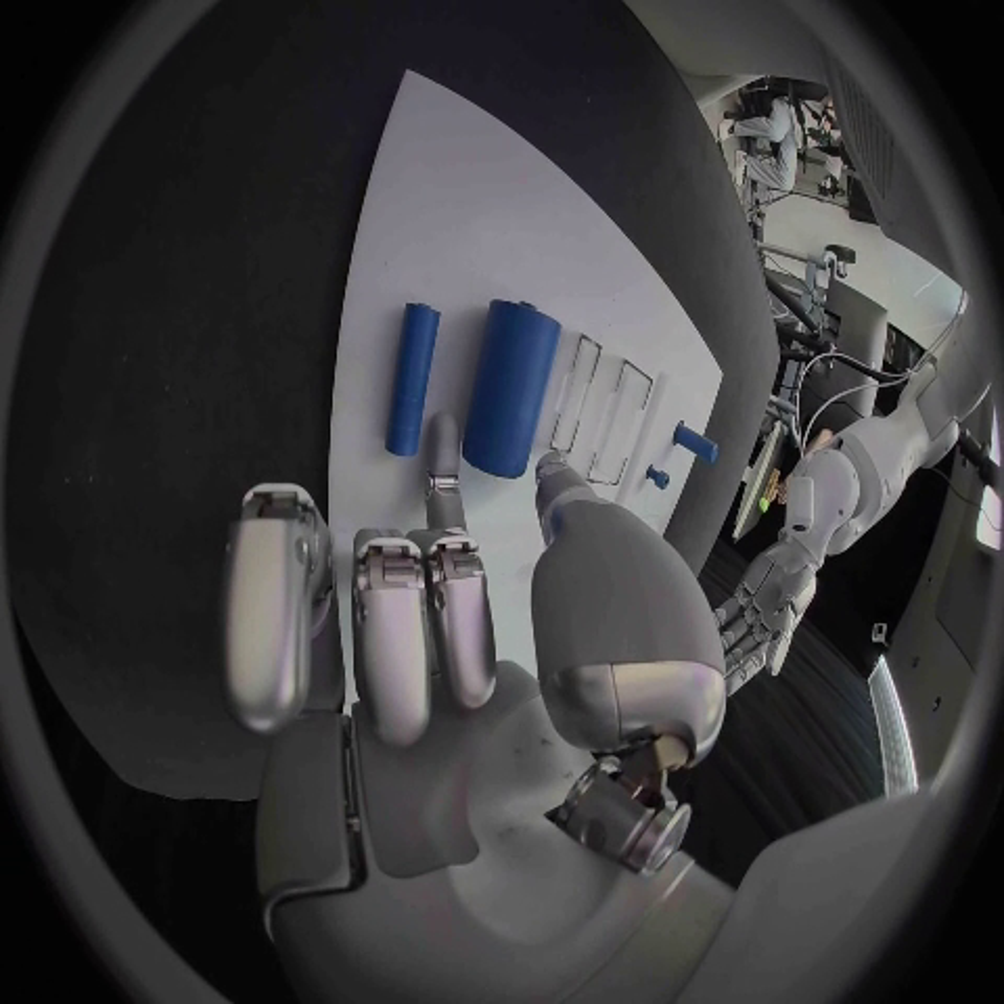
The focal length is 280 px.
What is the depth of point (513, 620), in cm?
21.3
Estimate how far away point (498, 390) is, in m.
0.112
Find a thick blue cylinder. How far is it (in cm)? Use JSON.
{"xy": [521, 344], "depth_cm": 10.5}
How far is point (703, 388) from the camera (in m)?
0.256
